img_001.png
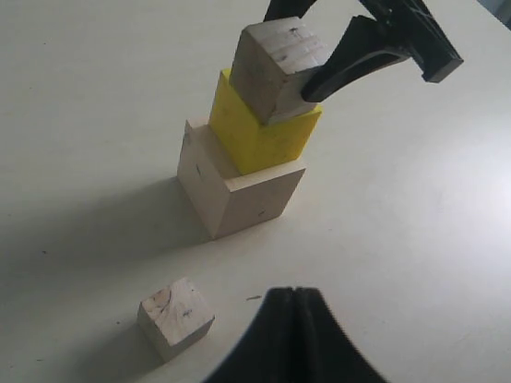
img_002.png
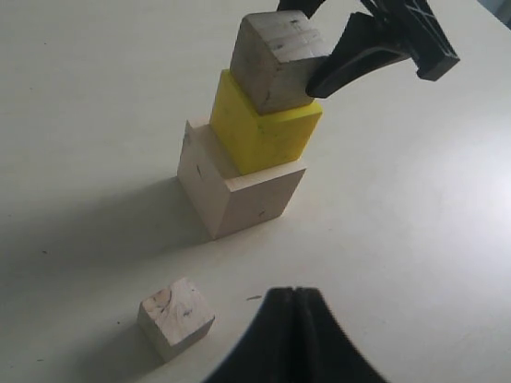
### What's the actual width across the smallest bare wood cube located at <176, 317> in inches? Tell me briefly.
roughly 2.0 inches

